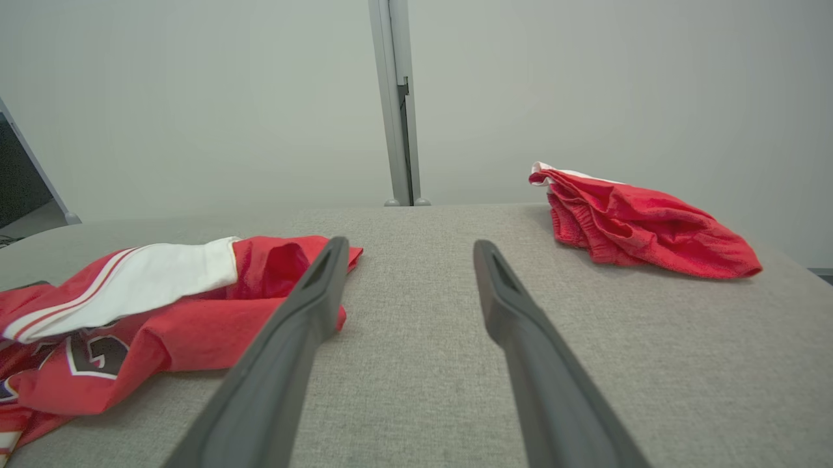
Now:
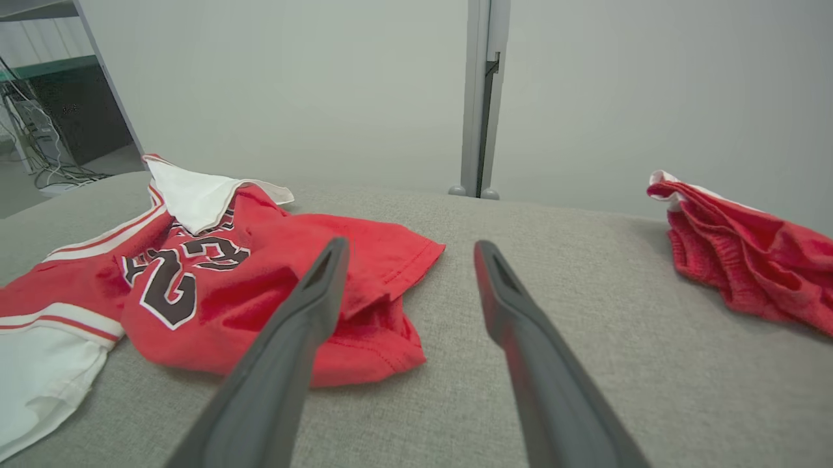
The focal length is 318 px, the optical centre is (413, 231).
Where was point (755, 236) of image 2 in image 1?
[599, 201]
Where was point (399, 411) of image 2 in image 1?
[323, 386]
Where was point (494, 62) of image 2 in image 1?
[404, 86]
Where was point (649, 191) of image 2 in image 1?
[530, 179]
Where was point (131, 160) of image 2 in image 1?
[53, 219]
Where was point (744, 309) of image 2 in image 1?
[603, 260]
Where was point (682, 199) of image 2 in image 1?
[551, 182]
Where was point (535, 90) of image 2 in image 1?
[443, 106]
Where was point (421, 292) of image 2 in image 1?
[343, 290]
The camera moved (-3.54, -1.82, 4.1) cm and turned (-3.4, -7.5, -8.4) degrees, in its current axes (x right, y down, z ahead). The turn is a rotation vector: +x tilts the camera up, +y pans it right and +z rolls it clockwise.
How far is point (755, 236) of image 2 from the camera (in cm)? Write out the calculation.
In image 1: (599, 201)
Lens distortion: too large to triangulate
Depth by eye ≈ 20.2 cm
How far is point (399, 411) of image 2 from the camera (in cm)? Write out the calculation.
In image 1: (323, 386)
Lens distortion: small
Corrected for the turn = (323, 386) rotated by (3.4, 7.5, 8.4) degrees = (349, 348)
Disparity in y = 348 - 411 = -63 px
Pixels from centre = 348 - 231 = 117 px
Depth = (focal length · move down - pixels from centre · move ahead) / disparity = (318 · (-1.82) - 117 · 4.1) / (-63) = (-578.76 - 479.7) / (-63) = -1058.46 / (-63) = 16.8 cm
